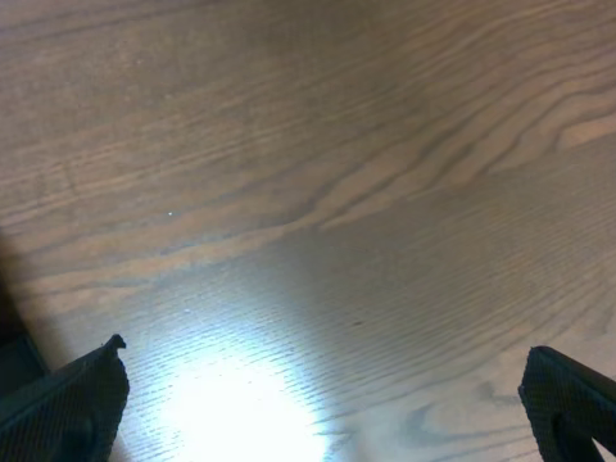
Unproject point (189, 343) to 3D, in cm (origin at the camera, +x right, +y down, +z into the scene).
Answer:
(-9.6, 9.1, 34.1)

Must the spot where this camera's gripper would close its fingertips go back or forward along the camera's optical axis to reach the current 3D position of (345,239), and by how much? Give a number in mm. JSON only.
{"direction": "forward", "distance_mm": 252}

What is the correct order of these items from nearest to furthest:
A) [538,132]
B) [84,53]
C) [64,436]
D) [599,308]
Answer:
[64,436], [84,53], [538,132], [599,308]

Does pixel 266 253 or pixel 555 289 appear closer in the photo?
pixel 266 253

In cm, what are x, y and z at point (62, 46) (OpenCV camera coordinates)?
(-18.1, -13.6, 31.0)

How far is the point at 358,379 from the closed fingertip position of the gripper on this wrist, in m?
0.28

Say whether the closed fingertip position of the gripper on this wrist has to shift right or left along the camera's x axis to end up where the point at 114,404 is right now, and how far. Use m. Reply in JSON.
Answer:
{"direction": "left", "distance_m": 0.045}

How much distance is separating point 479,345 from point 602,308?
0.418ft

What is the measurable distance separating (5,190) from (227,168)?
165 millimetres

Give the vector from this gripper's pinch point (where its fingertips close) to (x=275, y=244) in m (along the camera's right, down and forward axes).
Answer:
(-0.029, -0.023, 0.247)

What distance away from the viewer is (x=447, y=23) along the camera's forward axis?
34.1cm

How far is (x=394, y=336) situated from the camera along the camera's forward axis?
14.19 inches

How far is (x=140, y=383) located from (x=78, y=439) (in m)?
0.28

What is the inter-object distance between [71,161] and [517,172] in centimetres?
36.6

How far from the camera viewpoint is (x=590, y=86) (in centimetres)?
36.0

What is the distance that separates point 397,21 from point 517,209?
7.56 inches

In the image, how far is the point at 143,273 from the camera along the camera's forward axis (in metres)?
0.33

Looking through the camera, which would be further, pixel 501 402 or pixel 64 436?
pixel 501 402

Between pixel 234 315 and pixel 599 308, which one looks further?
pixel 599 308

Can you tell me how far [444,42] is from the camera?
1.121 ft

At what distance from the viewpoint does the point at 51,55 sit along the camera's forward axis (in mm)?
310

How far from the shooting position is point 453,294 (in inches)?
14.28

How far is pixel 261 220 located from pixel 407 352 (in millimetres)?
172

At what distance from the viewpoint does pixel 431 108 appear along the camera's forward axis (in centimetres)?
34.5

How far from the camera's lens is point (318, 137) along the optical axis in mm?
337

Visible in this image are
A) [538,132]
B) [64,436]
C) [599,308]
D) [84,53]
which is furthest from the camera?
[599,308]

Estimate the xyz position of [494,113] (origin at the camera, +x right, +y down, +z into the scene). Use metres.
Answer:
(0.161, -0.101, 0.352)
